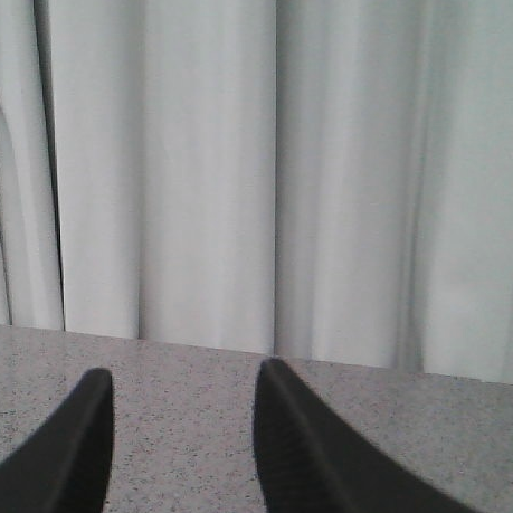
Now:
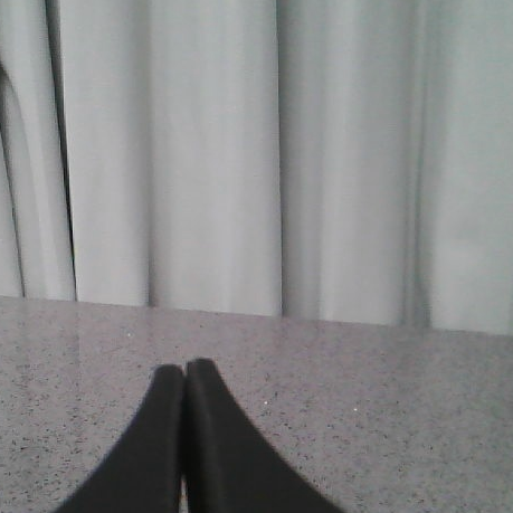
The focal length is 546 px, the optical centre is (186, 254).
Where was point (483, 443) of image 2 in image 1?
out of view
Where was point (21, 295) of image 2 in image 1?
[8, 323]
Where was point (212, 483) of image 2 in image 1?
on the gripper
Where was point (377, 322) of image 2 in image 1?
[369, 364]
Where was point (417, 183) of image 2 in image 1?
[414, 227]
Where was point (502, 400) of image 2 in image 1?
[493, 465]
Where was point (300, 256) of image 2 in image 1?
[293, 295]
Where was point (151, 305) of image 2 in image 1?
[141, 338]
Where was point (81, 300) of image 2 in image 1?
[69, 330]
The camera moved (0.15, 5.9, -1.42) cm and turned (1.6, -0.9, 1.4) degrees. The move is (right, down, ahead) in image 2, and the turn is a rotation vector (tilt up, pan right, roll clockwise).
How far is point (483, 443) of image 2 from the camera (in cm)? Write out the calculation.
Same point in image 1: out of view, so can't triangulate
Depth by eye ≈ 41.0 cm
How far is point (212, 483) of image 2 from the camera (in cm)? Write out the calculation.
Same point in image 1: it moves with the camera, so can't triangulate
Depth by eye ≈ 7.2 cm
